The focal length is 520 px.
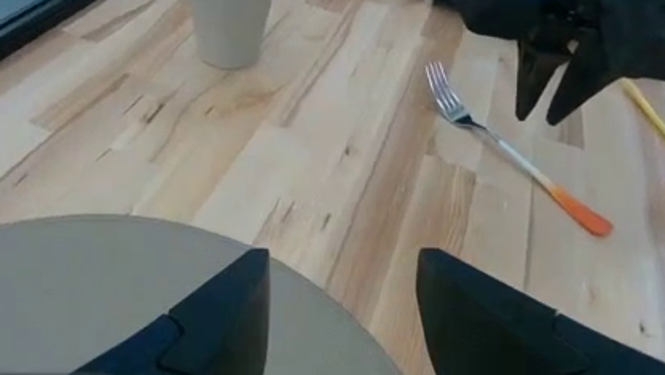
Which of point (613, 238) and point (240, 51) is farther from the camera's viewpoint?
point (240, 51)

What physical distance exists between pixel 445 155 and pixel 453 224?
2.99 inches

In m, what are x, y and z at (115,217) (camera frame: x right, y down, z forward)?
(-0.142, 0.020, 0.328)

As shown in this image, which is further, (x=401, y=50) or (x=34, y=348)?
(x=401, y=50)

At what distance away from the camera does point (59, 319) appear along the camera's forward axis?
0.899 ft

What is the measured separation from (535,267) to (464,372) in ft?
1.01

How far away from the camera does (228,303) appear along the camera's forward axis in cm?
7.7

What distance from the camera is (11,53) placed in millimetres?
428

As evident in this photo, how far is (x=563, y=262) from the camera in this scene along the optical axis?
0.38 metres

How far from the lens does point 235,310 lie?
0.245 feet

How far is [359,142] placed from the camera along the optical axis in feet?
1.40

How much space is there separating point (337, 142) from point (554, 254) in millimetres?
181

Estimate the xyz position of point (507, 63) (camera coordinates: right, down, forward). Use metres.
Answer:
(0.186, -0.133, 0.564)

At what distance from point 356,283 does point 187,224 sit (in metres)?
0.12

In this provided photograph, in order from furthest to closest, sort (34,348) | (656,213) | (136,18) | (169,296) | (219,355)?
(136,18) → (656,213) → (169,296) → (34,348) → (219,355)

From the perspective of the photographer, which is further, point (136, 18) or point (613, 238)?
point (136, 18)

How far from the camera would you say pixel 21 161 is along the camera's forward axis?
34.7cm

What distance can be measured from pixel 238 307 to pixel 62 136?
1.160 ft

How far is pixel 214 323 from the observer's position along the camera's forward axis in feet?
0.23

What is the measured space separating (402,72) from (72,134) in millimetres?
307

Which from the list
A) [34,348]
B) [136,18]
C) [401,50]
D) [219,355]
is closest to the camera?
[219,355]

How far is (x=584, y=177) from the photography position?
1.470 feet

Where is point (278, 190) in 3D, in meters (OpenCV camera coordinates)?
(-0.040, 0.002, 0.374)
